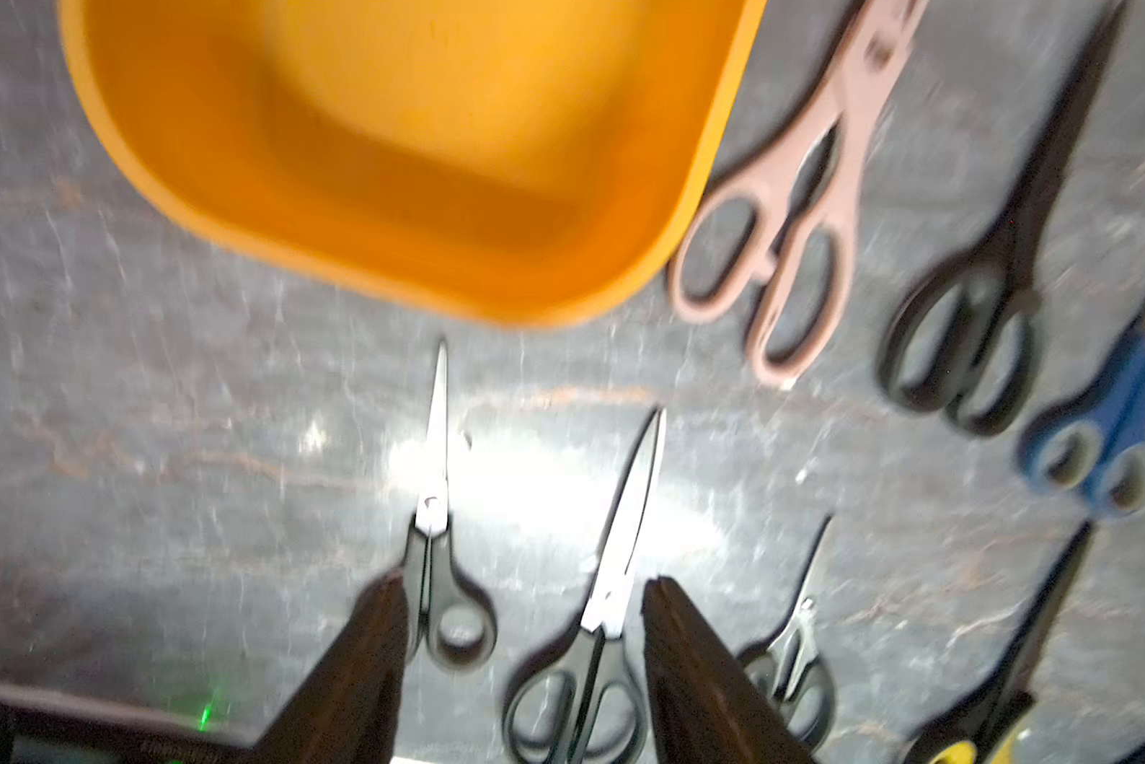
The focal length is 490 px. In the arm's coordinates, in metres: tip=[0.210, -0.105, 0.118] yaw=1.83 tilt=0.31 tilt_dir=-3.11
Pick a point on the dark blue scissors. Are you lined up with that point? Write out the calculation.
Dark blue scissors: at (1085, 446)
Where the gripper would land: (505, 407)
Offset right in the picture ~ 0.264 m
Offset up in the picture ~ -0.021 m
Picture right, in the arm's axes = (cos(yaw), sin(yaw)) = (cos(1.83), sin(1.83)) = (-0.256, 0.967)
Picture up, in the arm's axes = (-sin(yaw), cos(yaw)) = (-0.967, -0.256)
Move = offset right * picture right + offset up * picture up = 0.264 * (-0.256, 0.967) + (-0.021) * (-0.967, -0.256) = (-0.047, 0.261) m
Goal = tip + move = (0.210, -0.105) + (-0.047, 0.261) = (0.163, 0.156) m
Distance to move = sqrt((-0.047)**2 + 0.261**2) = 0.265 m
Lined up (within 0.02 m)? 0.265 >= 0.02, so no
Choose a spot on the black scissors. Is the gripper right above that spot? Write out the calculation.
Black scissors: at (988, 275)
Where the gripper would land: (505, 407)
Offset right in the picture ~ 0.199 m
Offset up in the picture ~ 0.053 m
Picture right, in the arm's axes = (cos(yaw), sin(yaw)) = (cos(1.83), sin(1.83)) = (-0.256, 0.967)
Picture up, in the arm's axes = (-sin(yaw), cos(yaw)) = (-0.967, -0.256)
Move = offset right * picture right + offset up * picture up = 0.199 * (-0.256, 0.967) + 0.053 * (-0.967, -0.256) = (-0.102, 0.179) m
Goal = tip + move = (0.210, -0.105) + (-0.102, 0.179) = (0.108, 0.074) m
Distance to move = sqrt((-0.102)**2 + 0.179**2) = 0.206 m
Lined up (within 0.02 m)? 0.206 >= 0.02, so no
